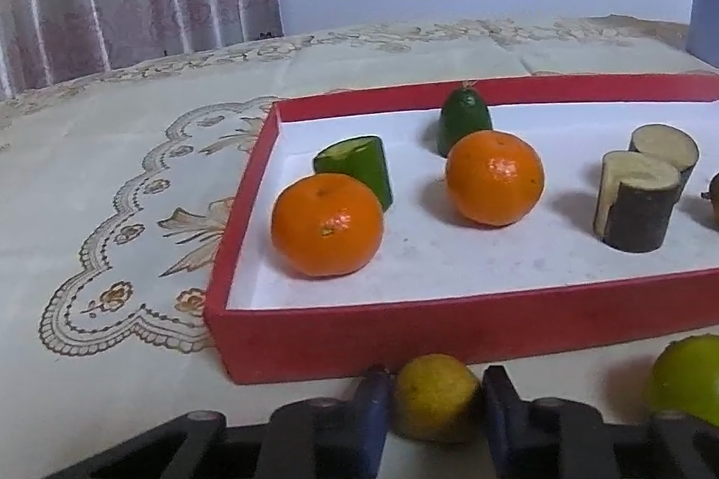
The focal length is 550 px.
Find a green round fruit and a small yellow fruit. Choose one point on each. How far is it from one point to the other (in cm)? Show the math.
Green round fruit: pixel (705, 375), depth ≈ 13.6 cm
Small yellow fruit: pixel (436, 391), depth ≈ 14.0 cm
Gap across the image ≈ 7.5 cm
Depth gap = 14.0 − 13.6 = 0.4 cm
Total distance = √(gap across the image² + depth gap²) = √(7.5² + 0.4²) = 7.5 cm
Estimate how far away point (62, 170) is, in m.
0.33
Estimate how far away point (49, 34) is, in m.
0.72
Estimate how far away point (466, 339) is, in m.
0.17
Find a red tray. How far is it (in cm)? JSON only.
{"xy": [603, 292], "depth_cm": 16.4}
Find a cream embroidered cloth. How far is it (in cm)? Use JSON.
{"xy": [40, 255], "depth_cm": 23.9}
